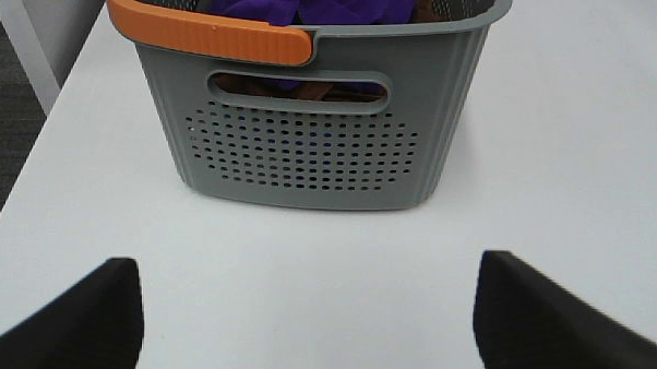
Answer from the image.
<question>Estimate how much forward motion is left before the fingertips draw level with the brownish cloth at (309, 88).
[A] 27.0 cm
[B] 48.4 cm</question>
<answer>[A]</answer>
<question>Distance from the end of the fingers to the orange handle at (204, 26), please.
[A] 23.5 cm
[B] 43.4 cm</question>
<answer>[A]</answer>
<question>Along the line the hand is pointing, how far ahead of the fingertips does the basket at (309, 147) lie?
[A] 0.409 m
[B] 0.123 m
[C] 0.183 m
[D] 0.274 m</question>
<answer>[D]</answer>
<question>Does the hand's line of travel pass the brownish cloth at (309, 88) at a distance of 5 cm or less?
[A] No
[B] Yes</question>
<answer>[B]</answer>
